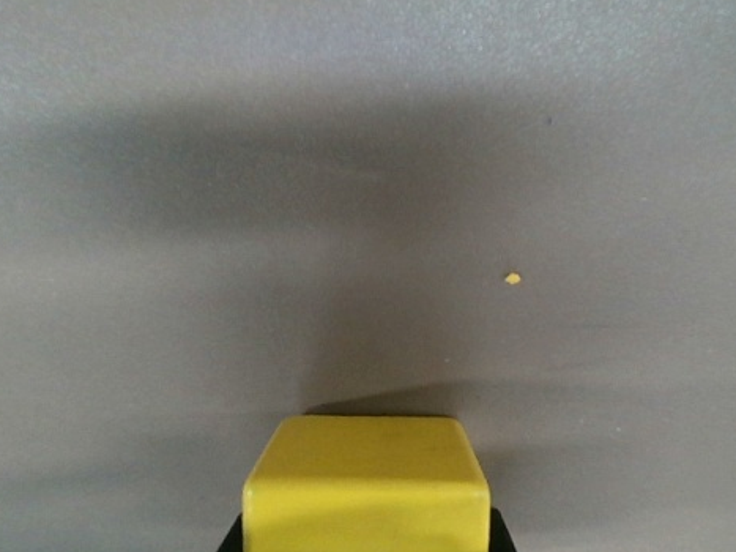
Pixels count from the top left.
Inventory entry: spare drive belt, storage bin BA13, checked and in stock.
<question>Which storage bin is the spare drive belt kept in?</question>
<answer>The spare drive belt is kept in storage bin BA13.</answer>
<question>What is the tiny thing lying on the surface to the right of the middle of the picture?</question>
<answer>A small yellow speck</answer>
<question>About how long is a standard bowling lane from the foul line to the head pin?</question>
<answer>It is 60 feet long, or about 18.3 metres.</answer>
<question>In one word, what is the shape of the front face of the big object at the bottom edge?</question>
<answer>Rectangular</answer>
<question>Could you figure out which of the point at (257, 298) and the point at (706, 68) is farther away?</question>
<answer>The point at (257, 298).</answer>
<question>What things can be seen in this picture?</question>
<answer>A yellow block-like part with dark pieces beside it, a plain grey surface, and a few tiny specks are in view.</answer>
